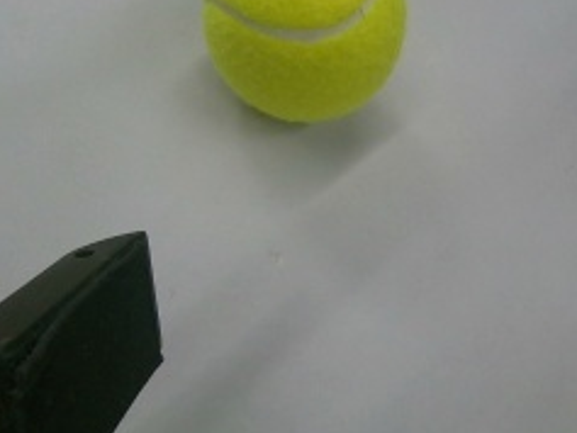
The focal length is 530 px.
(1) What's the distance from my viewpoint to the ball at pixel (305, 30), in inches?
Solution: 5.9
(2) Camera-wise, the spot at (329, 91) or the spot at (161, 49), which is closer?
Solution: spot at (329, 91)
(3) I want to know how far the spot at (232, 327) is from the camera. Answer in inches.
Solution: 6.3
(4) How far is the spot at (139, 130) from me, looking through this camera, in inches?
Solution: 7.4
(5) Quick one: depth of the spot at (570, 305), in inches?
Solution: 7.3
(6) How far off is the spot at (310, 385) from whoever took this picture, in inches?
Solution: 6.2
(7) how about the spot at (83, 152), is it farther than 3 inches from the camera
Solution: Yep.
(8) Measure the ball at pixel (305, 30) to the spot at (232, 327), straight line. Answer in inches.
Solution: 3.5
